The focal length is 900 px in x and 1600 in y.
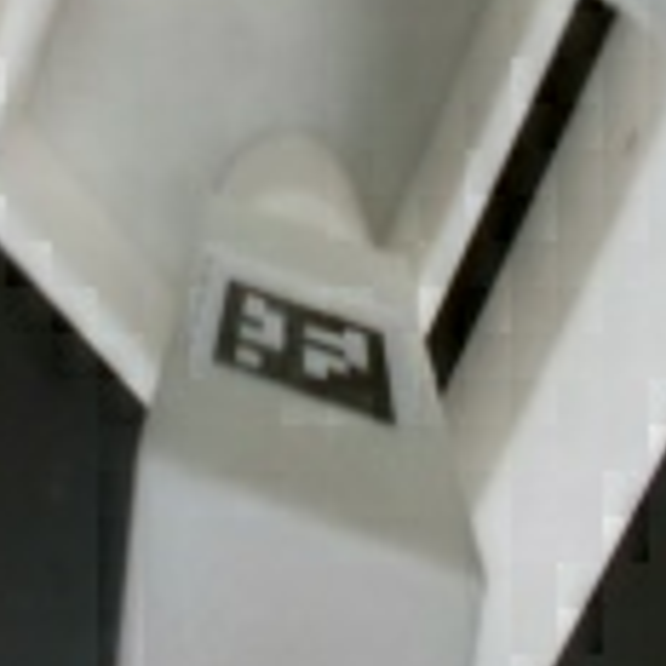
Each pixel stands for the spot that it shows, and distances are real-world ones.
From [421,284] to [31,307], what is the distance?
7.6 cm

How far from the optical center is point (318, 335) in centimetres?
10.8

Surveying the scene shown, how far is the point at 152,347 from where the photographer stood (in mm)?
146

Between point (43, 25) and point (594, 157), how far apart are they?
0.09 m

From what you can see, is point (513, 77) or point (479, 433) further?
point (479, 433)

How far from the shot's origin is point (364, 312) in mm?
118

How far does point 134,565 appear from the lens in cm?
7.9

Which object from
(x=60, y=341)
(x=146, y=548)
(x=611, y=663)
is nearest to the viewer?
(x=146, y=548)

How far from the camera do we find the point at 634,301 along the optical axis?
144mm

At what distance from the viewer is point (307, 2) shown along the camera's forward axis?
0.16 m

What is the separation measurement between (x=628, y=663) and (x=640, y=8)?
0.341 feet

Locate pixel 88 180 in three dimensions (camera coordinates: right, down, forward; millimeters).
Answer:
(-45, -16, 162)

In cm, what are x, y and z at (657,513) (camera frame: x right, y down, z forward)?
(6.3, 2.0, 18.5)

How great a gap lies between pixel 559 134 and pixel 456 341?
0.03 m

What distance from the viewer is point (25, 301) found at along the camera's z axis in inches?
6.65

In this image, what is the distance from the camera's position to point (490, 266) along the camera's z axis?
0.17 metres

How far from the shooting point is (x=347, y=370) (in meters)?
0.10

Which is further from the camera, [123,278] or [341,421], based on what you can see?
[123,278]

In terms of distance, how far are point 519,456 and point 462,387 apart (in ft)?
0.07

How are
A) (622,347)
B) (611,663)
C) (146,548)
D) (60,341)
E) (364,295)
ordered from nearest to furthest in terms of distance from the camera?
(146,548), (364,295), (622,347), (60,341), (611,663)

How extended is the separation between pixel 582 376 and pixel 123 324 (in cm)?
7.2

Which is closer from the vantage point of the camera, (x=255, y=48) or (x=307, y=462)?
(x=307, y=462)

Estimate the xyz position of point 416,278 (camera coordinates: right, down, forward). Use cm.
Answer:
(1.3, -0.5, 14.4)
